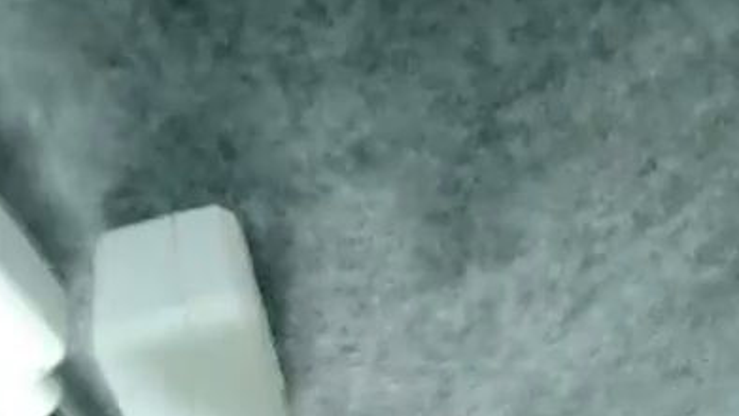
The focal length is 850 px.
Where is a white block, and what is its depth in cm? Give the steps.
Position in the image: (188, 356)
Endpoints: (106, 386), (273, 341)
Size in the image = sqrt((273 - 106)^2 + (386 - 341)^2) = 173 px
True size ≈ 2.2 cm
Depth = focal length * true size / size in the image = 850 * 2.2 / 173 = 10.8 cm
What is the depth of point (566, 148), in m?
0.141
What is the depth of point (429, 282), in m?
0.148
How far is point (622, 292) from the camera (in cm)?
15.7
